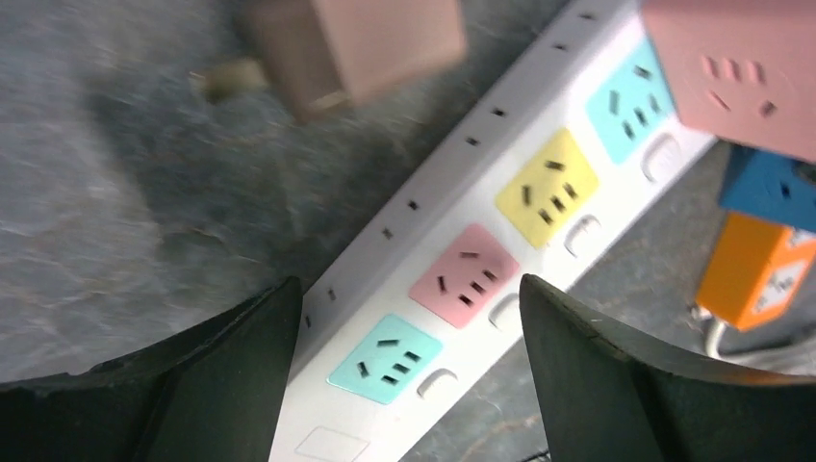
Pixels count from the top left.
Suppose two grippers wait at opposite side edges of the image. Which one, right or left, has the shorter reach to the orange power strip at (763, 255)?
right
If you pan a magnifier downward starting at the photo's top edge, which of the pink charger at (735, 45) or the orange power strip at (763, 255) does it pass over first?
the pink charger
In a list sorted by decreasing x-coordinate, would an object exactly at the image centre come before or after the orange power strip at (763, 255)?
after
A rangefinder aimed at the pink charger at (735, 45) accidentally measured the orange power strip at (763, 255) instead. Is the resulting reading for the pink charger at (735, 45) too low or too high?
too high
